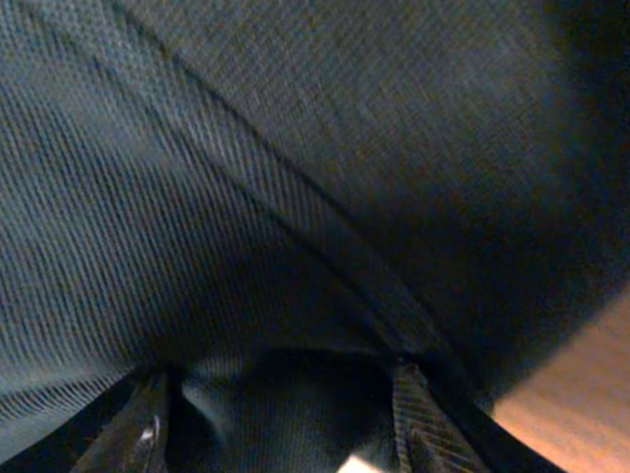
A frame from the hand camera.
Question: Tell me the distance from the viewpoint to the spot at <257, 78>. Report lengths in centimeters.
Answer: 7.0 cm.

Question: Along the viewing direction, how far away is the spot at <7, 281>? Report lengths in centimeters.
Answer: 7.5 cm.

Question: How far off is the spot at <605, 216> from whoever took this picture? Report lengths in centimeters.
Answer: 8.4 cm.

Question: Tell me the distance between the spot at <605, 216> and the spot at <257, 78>. Report lengths in centimeters.
Answer: 6.9 cm.

